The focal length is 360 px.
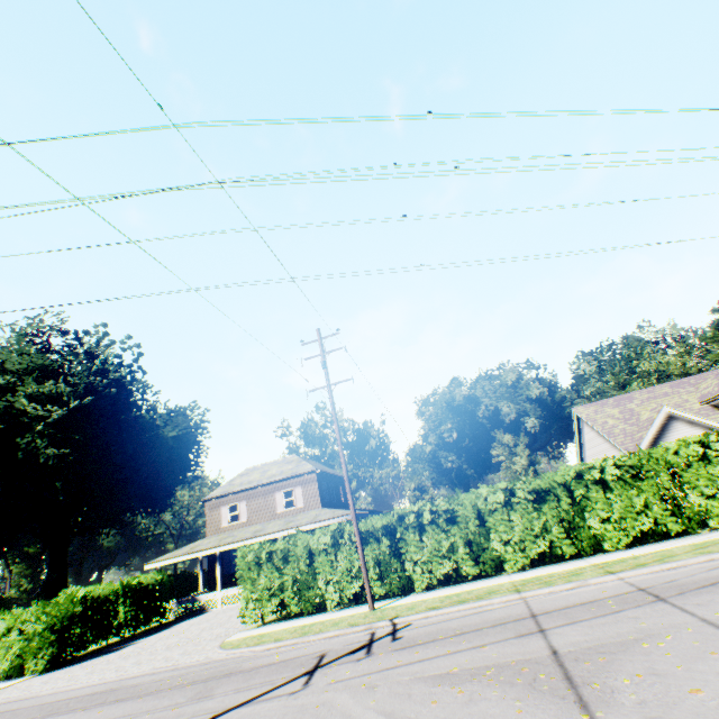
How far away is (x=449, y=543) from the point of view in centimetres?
1453

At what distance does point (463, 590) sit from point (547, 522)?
4260 mm

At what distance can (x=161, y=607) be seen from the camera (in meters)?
24.0

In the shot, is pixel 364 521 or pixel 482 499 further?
pixel 364 521

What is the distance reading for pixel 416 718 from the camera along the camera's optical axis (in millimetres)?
5508

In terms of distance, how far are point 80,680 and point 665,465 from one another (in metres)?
23.4

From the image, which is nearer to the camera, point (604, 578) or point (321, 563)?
point (604, 578)

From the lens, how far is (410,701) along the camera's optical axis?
6.07 meters

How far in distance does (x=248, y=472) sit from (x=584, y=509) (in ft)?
89.3

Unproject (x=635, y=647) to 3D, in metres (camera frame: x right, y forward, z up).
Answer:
(4.66, 6.07, -4.87)

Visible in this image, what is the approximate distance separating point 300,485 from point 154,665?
1688 cm

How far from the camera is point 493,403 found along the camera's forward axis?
238 feet

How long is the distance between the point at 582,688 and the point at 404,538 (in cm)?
1026

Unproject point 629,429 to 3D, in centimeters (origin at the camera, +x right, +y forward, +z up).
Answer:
(1841, 2450, -479)

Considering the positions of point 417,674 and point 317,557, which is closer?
point 417,674

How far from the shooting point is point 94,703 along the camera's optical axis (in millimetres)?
10133

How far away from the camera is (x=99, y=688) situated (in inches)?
459

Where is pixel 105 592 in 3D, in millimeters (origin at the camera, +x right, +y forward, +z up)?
(-14565, 20578, -13344)

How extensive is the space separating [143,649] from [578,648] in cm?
1911

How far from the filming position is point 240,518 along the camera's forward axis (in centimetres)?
2973

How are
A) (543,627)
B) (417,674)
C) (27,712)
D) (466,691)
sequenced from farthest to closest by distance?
(27,712)
(543,627)
(417,674)
(466,691)

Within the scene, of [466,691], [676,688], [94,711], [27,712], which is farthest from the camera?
[27,712]

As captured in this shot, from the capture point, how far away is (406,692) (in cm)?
643
